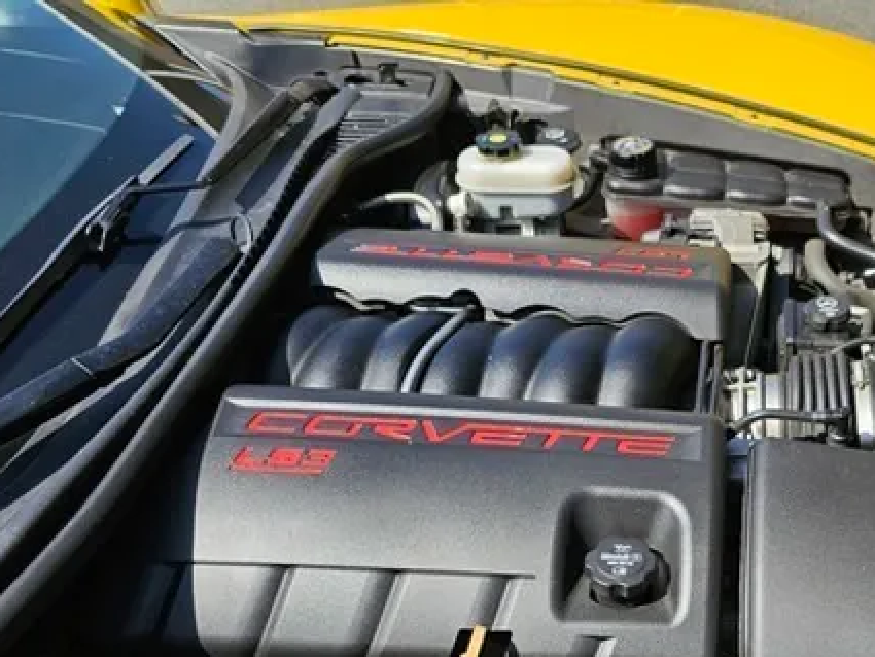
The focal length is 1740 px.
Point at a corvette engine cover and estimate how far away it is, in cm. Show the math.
Position in the image: (439, 548)
Edge pixels: (151, 540), (719, 557)
Apparent span = √((719 - 151)² + (557 - 540)²) = 568 px
True span ≈ 47.0 cm
Distance = focal length × true span / apparent span = 1740 × 47.0 / 568 = 144.0 cm
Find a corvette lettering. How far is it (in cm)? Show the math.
Position in the image: (458, 431)
Edge pixels: (248, 423), (676, 443)
Apparent span = √((676 - 248)² + (443 - 423)²) = 428 px
True span ≈ 36.8 cm
Distance = focal length × true span / apparent span = 1740 × 36.8 / 428 = 149.6 cm
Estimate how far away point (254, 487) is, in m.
1.46
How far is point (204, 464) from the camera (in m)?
1.47
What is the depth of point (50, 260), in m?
1.57
